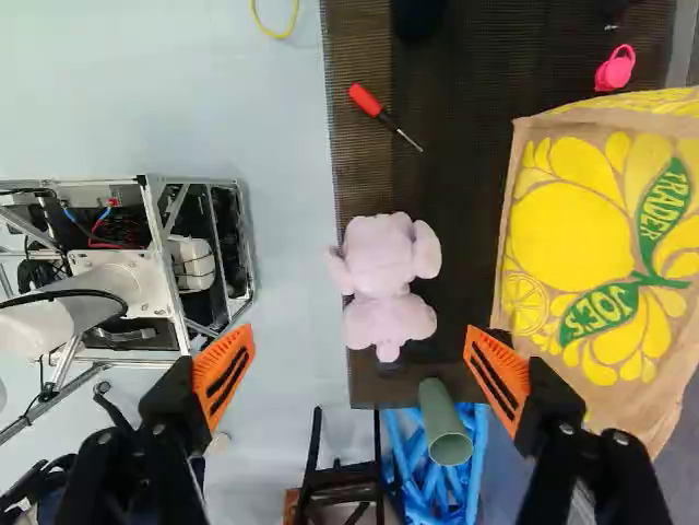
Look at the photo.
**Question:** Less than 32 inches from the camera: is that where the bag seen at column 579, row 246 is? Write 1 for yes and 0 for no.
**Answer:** 1

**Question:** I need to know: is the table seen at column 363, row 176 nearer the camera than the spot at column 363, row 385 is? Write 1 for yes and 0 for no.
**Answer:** 1

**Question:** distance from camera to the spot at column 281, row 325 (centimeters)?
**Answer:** roughly 130.7 centimeters

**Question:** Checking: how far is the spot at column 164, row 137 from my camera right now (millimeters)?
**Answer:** roughly 1042 millimeters

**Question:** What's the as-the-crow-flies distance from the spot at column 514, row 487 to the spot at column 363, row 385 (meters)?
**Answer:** roughly 0.907 meters

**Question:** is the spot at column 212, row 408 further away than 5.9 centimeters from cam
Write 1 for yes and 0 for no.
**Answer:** 1

